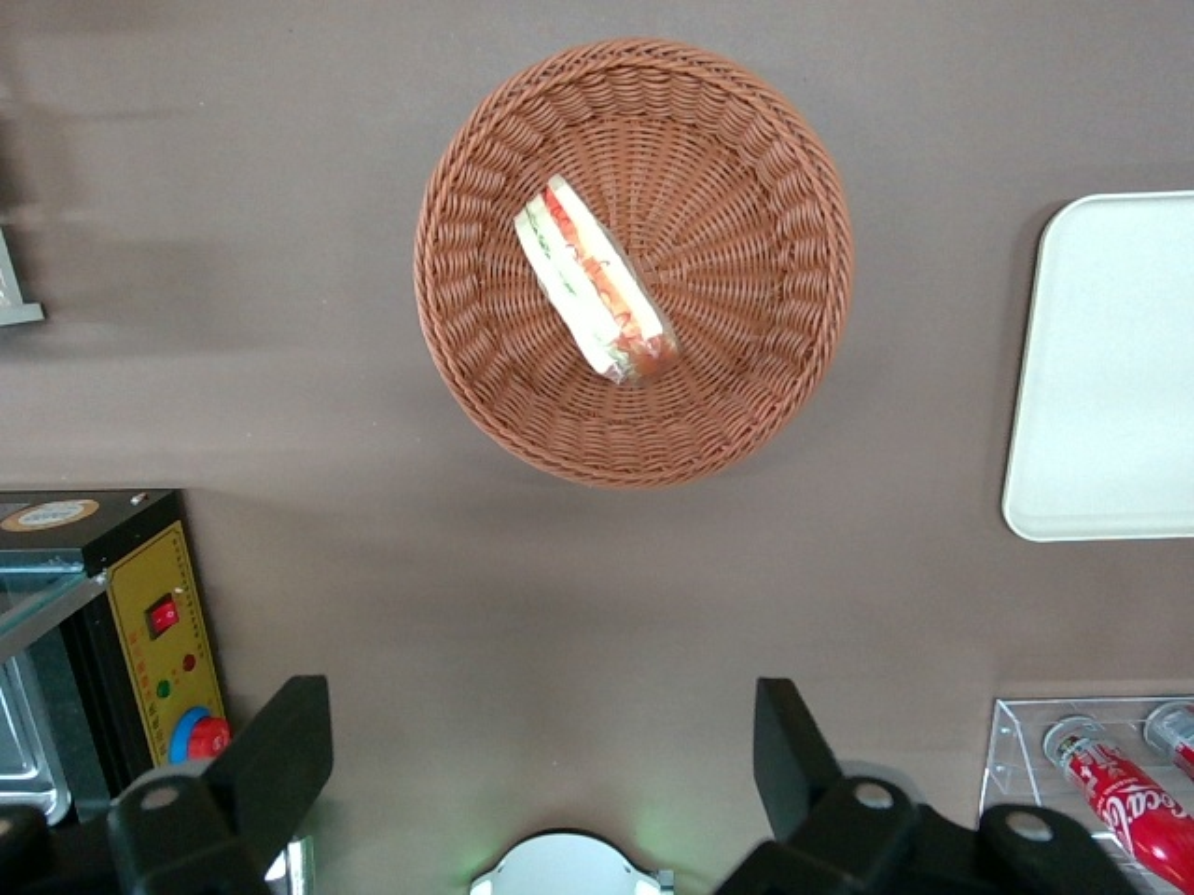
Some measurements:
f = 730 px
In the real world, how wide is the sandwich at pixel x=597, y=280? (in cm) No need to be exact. 5cm
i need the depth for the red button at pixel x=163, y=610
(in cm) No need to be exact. 55cm
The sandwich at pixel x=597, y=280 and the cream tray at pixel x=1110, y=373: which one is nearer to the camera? the sandwich
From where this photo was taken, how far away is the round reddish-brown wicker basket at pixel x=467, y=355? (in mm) 517mm
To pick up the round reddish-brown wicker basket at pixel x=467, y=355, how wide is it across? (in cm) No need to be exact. 29cm
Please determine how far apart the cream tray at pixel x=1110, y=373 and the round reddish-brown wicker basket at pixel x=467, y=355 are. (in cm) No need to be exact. 48cm
